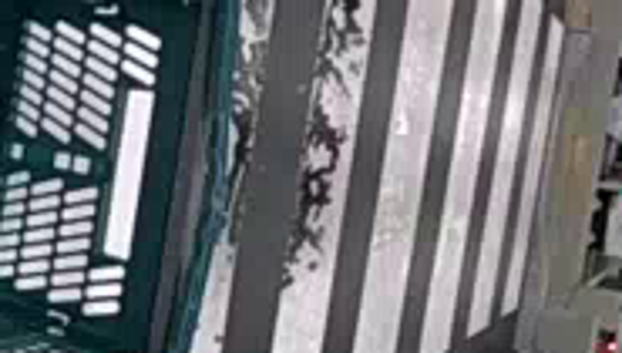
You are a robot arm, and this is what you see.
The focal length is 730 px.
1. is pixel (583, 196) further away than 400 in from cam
No
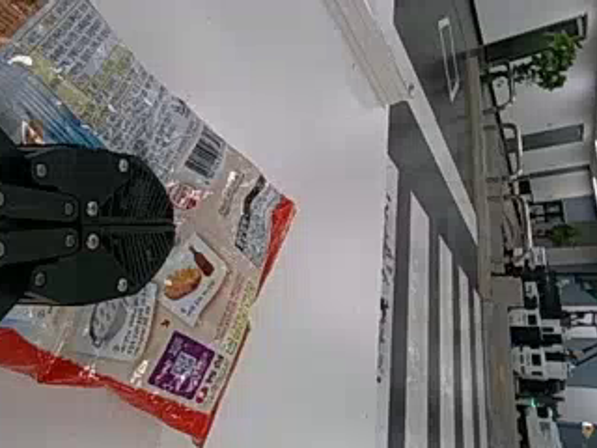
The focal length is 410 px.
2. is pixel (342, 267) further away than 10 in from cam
Yes
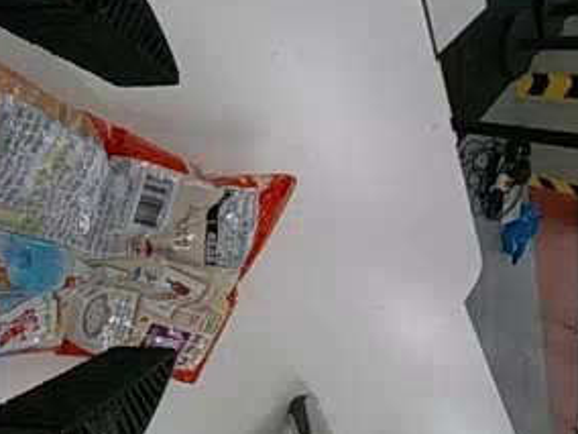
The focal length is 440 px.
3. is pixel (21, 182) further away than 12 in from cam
No
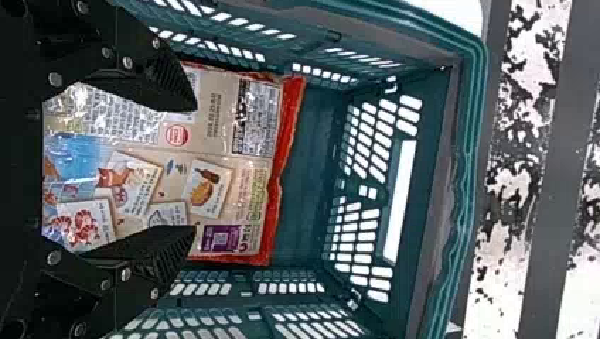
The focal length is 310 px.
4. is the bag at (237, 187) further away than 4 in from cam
Yes
